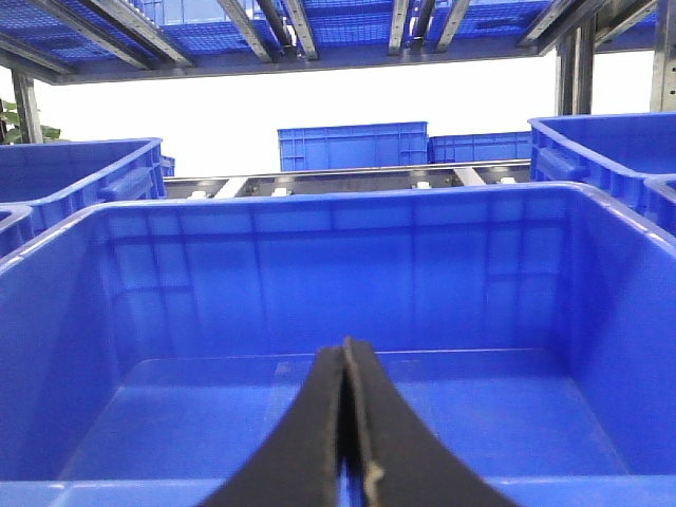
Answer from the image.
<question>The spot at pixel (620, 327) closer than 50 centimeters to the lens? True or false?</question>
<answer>True</answer>
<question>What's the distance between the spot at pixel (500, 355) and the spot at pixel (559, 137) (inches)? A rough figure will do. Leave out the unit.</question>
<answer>12</answer>
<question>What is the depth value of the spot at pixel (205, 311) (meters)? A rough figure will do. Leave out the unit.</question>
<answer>0.49</answer>
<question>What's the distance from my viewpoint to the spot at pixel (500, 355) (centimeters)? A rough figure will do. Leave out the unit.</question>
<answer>49</answer>
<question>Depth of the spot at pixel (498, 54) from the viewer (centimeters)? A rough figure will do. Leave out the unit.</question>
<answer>205</answer>
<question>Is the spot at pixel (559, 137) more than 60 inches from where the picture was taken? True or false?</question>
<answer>False</answer>
